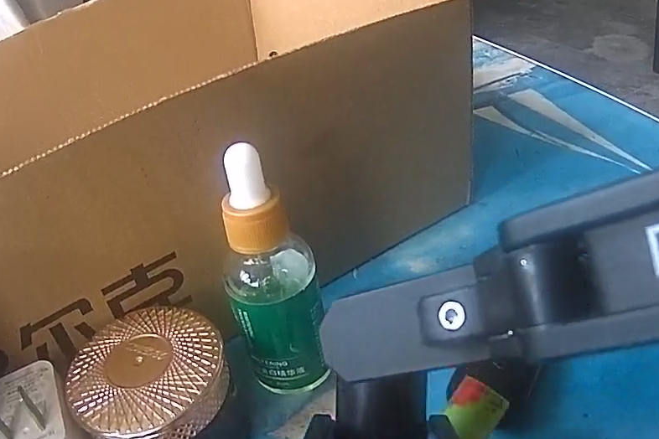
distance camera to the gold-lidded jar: 19 cm
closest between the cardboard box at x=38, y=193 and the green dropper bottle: the cardboard box
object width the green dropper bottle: 3 cm
